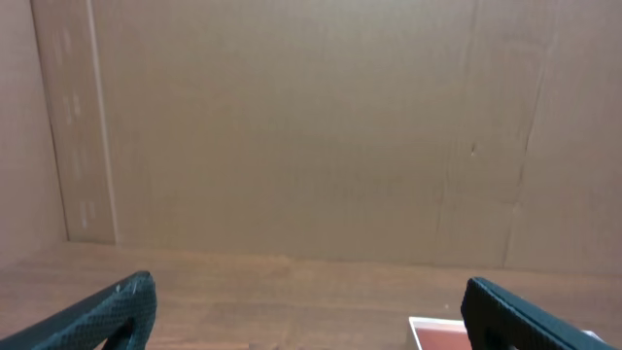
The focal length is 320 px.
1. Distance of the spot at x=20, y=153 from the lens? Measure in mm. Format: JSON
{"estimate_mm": 561}
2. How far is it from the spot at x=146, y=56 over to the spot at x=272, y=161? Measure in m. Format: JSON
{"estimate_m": 0.297}
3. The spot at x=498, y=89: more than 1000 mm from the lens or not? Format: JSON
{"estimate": false}
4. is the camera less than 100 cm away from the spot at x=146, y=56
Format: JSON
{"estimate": true}
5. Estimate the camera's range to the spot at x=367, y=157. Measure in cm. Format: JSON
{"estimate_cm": 60.0}
